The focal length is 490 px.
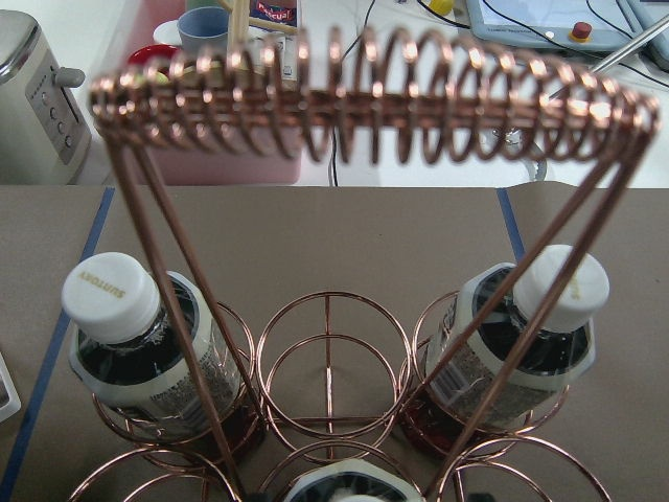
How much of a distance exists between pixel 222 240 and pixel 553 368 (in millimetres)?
328

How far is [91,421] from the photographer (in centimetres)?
35.6

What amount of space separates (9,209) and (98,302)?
0.384 m

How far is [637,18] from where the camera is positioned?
2.820ft

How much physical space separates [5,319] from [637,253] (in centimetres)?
56.6

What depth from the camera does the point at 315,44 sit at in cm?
84.1

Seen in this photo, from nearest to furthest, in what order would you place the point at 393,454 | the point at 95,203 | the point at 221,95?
1. the point at 221,95
2. the point at 393,454
3. the point at 95,203

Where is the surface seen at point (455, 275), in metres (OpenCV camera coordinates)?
(0.109, 0.020, 0.440)

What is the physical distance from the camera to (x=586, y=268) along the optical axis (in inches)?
7.20

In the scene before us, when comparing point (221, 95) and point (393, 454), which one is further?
point (393, 454)

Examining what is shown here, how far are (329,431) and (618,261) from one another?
0.311 m

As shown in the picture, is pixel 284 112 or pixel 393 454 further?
pixel 393 454

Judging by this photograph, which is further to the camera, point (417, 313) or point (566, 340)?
point (417, 313)

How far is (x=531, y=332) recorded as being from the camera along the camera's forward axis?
126mm

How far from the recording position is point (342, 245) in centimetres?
45.7

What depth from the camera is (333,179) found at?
65.3 centimetres

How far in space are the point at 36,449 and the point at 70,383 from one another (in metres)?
0.050

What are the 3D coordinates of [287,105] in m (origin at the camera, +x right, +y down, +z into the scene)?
(-0.007, -0.023, 0.075)

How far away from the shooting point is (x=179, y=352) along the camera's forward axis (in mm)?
201

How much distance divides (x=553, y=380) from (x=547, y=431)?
0.190 m

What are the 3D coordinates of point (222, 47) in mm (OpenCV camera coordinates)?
(-143, -261, 615)

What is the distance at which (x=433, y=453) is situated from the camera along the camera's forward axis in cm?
33.9

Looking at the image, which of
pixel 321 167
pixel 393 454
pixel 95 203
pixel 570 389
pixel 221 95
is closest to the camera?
pixel 221 95
